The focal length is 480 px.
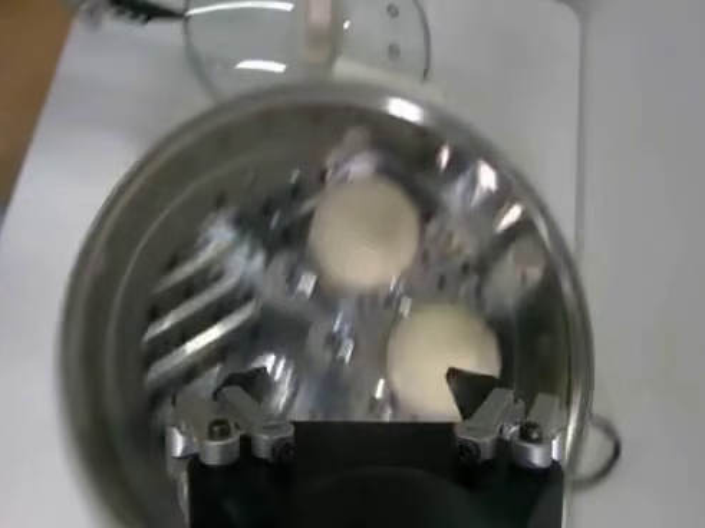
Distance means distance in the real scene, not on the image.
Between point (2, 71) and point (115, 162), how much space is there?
3.563ft

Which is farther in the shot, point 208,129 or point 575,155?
point 575,155

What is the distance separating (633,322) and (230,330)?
18.21 inches

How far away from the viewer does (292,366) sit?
31.1 cm

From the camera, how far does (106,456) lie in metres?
0.233

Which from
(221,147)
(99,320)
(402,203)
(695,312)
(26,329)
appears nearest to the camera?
(99,320)

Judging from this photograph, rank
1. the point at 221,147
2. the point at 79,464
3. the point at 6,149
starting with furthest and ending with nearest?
the point at 6,149
the point at 221,147
the point at 79,464

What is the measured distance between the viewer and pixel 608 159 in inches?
22.88

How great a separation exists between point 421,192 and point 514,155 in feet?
0.893

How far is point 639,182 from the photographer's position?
0.584 m

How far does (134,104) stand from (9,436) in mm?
330

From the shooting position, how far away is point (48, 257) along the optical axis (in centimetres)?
42.8

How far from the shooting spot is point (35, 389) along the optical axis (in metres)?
0.400

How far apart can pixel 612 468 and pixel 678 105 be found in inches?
18.13

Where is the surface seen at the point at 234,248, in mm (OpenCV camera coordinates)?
(-79, -10, 318)

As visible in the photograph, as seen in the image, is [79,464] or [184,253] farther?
[184,253]

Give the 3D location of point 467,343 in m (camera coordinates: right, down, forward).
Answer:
(0.071, 0.049, 0.297)

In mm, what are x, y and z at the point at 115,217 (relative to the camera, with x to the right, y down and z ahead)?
(-122, -24, 241)

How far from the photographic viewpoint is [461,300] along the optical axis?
0.332 m

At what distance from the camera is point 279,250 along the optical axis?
32.5 centimetres

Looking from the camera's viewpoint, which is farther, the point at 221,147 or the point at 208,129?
the point at 221,147

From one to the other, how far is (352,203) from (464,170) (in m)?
0.077

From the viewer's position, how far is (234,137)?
11.55 inches
